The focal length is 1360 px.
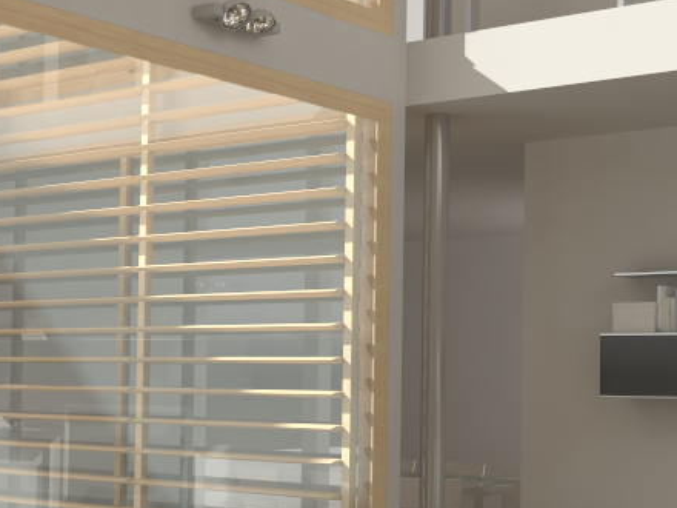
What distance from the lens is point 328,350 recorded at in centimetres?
595

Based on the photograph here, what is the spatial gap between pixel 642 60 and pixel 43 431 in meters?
2.80

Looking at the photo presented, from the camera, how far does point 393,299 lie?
20.7ft

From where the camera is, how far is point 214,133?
5.50 meters

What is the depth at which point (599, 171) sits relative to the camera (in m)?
6.98

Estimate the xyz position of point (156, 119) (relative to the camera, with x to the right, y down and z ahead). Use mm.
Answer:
(-678, -502, 5277)

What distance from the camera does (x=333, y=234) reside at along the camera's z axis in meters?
6.01

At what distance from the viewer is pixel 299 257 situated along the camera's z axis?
5.84 m

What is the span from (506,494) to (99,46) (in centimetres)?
562

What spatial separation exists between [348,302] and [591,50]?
1520 mm

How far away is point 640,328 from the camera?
253 inches

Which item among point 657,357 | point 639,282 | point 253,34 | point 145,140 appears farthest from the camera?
point 639,282

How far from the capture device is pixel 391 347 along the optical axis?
6278mm

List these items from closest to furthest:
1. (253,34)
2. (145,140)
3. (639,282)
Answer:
(145,140) < (253,34) < (639,282)

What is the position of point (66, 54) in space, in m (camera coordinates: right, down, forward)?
(-0.95, -0.69, 4.98)

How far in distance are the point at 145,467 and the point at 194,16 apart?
174cm

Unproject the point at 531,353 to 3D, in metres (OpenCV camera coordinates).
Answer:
(1.02, 0.52, 7.15)

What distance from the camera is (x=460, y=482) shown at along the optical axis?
8.41 m

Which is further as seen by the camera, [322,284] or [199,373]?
[322,284]

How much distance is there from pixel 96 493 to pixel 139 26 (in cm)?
172

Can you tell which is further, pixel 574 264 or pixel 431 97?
pixel 574 264

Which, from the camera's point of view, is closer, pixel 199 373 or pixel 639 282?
pixel 199 373

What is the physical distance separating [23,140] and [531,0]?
343cm
